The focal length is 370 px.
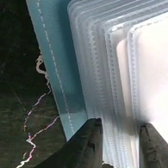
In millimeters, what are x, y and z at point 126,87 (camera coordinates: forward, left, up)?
(124, -14, -1)

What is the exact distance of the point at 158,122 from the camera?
5.74 inches

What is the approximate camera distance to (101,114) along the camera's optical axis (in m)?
0.143

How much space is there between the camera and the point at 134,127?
14.3cm

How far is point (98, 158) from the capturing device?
0.438ft

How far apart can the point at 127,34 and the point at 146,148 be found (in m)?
0.035

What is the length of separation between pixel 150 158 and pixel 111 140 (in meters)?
0.054

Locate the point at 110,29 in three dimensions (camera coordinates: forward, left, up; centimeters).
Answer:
(10.5, -0.8, 1.5)

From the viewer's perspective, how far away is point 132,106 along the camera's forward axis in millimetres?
132

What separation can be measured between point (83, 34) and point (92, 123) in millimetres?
38

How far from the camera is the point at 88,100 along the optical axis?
0.142 meters

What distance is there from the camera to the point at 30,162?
18.8cm

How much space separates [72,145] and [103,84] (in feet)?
0.081

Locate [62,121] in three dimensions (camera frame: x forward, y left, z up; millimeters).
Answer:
(158, 8, -15)

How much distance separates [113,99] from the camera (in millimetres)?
131

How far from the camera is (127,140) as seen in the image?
0.151m
